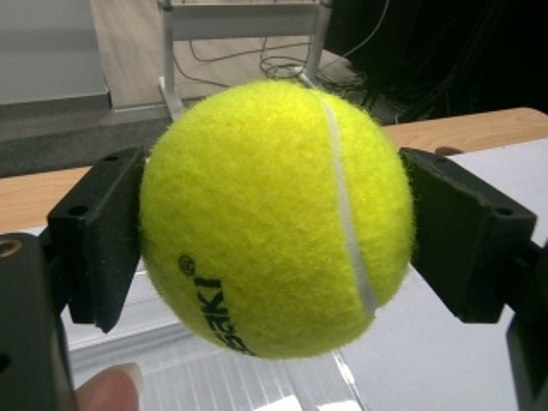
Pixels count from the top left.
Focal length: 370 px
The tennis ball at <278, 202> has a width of 6.5 cm.
